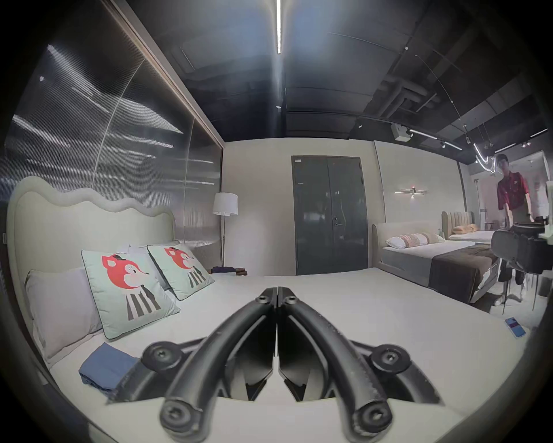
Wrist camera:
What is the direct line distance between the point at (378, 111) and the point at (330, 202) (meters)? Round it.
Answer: 2.48m.
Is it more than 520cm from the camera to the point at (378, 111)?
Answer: Nope.
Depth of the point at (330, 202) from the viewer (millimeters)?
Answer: 2945mm.
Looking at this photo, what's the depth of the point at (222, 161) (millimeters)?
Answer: 3087mm.
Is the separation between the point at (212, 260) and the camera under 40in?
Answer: Nope.
